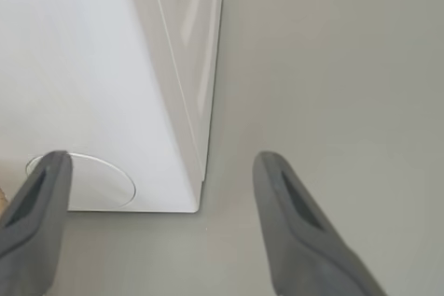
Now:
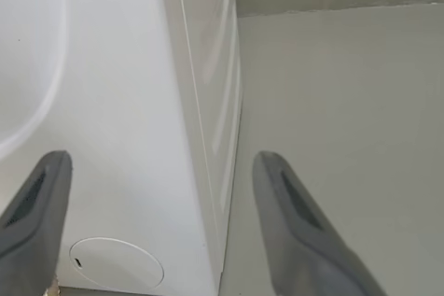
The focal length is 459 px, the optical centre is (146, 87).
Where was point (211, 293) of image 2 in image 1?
[190, 205]
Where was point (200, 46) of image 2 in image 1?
out of view
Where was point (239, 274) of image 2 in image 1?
[222, 181]
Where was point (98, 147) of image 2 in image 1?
[30, 45]
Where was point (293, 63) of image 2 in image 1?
out of view
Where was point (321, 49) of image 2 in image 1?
out of view
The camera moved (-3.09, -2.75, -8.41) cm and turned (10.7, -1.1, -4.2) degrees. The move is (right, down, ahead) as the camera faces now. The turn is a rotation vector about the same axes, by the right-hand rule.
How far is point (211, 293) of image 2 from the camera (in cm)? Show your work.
Match in image 1: (190, 205)
Lens distortion: small
Without the rotation = (190, 205) rotated by (-10.7, 1.1, 4.2) degrees = (190, 306)
Disparity in x = 190 − 211 = -21 px
Pixels from centre = 190 − 146 = 44 px
Depth = (focal length × move right − pixels from centre × move ahead) ÷ disparity = (459 × (-3.09) − 44 × (-8.41)) ÷ (-21) = (-1418.31 − (-370.04)) ÷ (-21) = -1048.27 ÷ (-21) = 49.9 cm
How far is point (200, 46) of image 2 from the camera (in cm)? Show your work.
Match in image 1: out of view, so can't triangulate
Depth by eye ≈ 41.6 cm
